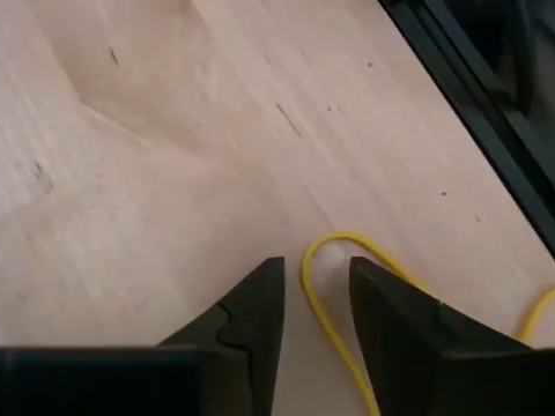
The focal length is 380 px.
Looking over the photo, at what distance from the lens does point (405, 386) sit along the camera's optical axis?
0.224 ft

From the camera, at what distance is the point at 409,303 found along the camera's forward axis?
0.074m

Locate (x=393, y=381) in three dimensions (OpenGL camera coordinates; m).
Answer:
(0.023, -0.035, -0.074)

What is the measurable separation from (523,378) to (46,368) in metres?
0.047

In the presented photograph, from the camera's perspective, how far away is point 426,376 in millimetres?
60

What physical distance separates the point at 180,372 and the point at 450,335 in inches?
1.85

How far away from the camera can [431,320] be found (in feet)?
0.220

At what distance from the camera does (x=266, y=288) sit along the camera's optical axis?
0.082 m

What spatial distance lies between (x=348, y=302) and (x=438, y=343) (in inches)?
1.84

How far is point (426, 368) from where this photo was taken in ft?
0.196

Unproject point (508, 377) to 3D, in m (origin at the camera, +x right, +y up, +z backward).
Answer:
(0.026, -0.019, -0.041)

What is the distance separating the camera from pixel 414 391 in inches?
2.54

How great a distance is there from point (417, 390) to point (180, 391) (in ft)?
0.151

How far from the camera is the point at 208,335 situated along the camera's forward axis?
0.203 ft

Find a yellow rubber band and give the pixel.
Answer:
[309,287]

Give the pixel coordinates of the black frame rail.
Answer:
(488, 127)
